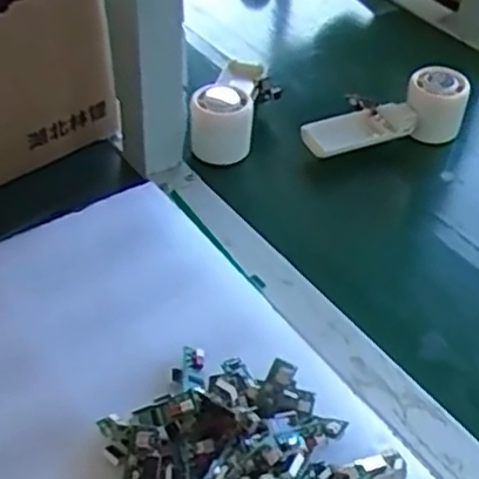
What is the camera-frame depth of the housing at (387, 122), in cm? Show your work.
Opposite edges: (302, 125), (467, 104)
Physical size across the line of sight ≈ 15.7 cm
Size in the image = √((467 − 302)² + (125 − 104)²) = 166 px
Focal length ≈ 730 px
Depth = focal length × physical size ÷ size in the image = 730 × 15.7 ÷ 166 = 69.0 cm
